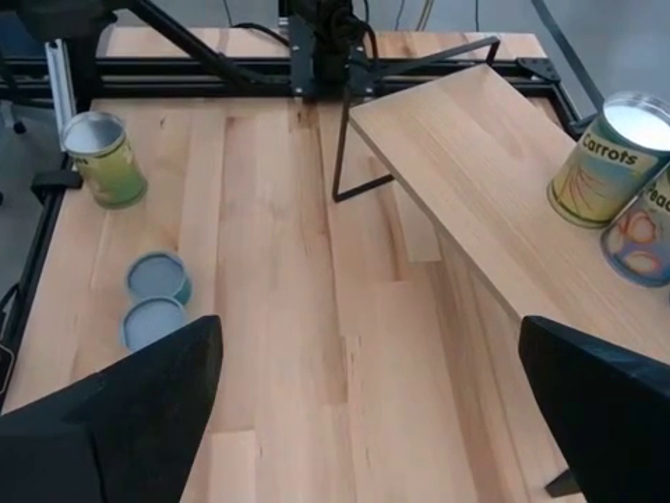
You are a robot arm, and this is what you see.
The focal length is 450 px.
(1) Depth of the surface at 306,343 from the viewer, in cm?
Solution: I'd estimate 48.7 centimetres.
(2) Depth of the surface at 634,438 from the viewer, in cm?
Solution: I'd estimate 7.1 centimetres.
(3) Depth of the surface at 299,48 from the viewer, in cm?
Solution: I'd estimate 73.5 centimetres.
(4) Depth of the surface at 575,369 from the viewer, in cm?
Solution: I'd estimate 8.5 centimetres.
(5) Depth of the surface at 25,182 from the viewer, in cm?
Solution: I'd estimate 161.3 centimetres.
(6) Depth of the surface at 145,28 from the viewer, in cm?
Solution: I'd estimate 77.2 centimetres.
